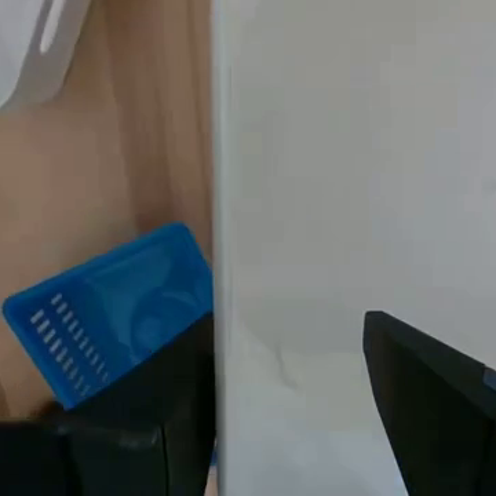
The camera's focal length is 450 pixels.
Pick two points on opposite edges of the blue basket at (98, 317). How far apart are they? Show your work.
True span ≈ 11.7 cm
Edges: (32, 357), (200, 254)
Span in pixels = sqrt((200 - 32)^2 + (357 - 254)^2) = 197 px
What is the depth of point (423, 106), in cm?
17.6
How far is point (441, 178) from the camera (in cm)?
18.1
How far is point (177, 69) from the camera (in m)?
0.276
